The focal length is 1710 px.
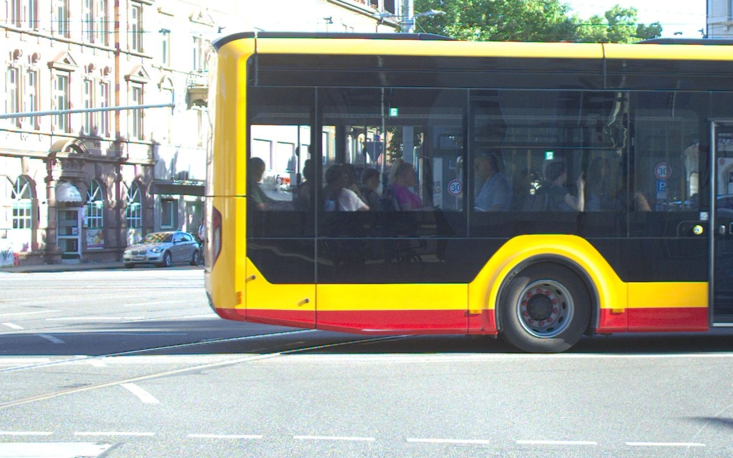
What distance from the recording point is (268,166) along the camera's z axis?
720 inches

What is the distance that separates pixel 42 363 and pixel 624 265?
5.88 m

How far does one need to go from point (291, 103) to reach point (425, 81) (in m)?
1.35

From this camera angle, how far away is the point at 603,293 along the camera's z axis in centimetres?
1725

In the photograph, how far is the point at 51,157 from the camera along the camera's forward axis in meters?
67.0

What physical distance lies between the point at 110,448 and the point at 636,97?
8559 millimetres

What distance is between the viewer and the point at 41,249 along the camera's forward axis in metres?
66.2

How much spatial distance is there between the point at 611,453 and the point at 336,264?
6.67m

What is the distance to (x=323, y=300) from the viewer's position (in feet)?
55.5

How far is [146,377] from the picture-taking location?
14.6 m

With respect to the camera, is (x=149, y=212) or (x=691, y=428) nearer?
(x=691, y=428)

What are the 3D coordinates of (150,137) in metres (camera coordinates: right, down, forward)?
(-9.45, -3.98, 74.65)

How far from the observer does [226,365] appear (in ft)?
51.7

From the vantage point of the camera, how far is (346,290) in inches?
667

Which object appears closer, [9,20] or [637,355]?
[637,355]

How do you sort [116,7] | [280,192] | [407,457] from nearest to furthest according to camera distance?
[407,457]
[280,192]
[116,7]

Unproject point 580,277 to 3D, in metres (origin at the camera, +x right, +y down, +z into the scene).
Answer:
(2.17, 0.49, 17.22)

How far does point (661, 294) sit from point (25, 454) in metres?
8.84

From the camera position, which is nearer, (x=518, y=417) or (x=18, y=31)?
(x=518, y=417)

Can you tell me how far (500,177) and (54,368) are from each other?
5204mm

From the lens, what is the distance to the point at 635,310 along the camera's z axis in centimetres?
1729

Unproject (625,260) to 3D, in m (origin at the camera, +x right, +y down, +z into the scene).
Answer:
(2.64, 0.32, 17.28)

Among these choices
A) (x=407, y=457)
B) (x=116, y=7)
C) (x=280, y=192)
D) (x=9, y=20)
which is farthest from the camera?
(x=116, y=7)
